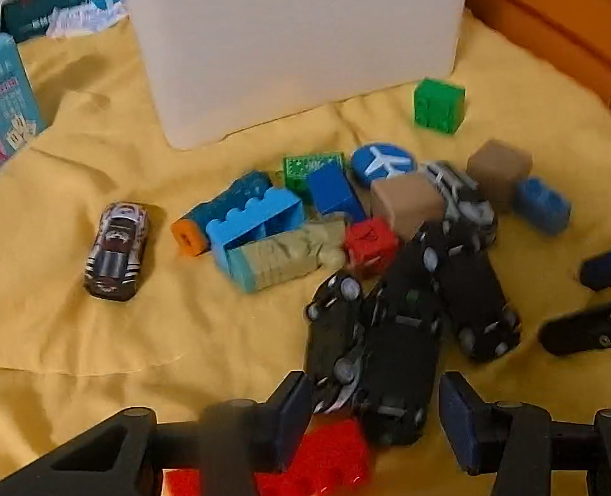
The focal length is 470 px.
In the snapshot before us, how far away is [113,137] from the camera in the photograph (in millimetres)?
322

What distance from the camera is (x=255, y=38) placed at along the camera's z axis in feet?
0.886

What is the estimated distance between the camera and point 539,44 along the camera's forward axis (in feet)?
1.215

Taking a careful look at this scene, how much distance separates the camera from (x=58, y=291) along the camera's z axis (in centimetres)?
22.5

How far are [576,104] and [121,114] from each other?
355 mm

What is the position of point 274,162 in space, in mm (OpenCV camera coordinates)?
(-20, -52, 286)

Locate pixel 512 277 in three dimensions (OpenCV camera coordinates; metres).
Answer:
(0.100, 0.014, 0.213)

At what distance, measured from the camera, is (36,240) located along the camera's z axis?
254 mm

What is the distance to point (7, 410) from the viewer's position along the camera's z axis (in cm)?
18.1

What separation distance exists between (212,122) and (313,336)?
0.178 metres

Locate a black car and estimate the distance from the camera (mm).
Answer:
[400, 365], 165 mm

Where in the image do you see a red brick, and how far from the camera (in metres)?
[324, 466], 0.147 metres

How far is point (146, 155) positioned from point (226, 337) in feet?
0.526

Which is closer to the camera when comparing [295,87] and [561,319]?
[561,319]

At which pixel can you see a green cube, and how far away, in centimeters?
[440, 106], 28.7 centimeters

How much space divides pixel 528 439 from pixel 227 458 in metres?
0.055

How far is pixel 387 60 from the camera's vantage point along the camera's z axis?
321mm

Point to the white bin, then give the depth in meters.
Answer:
(292,16), 0.268 meters

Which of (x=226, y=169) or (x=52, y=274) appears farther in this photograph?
(x=226, y=169)

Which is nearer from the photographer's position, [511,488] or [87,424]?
[511,488]

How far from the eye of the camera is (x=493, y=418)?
0.299ft
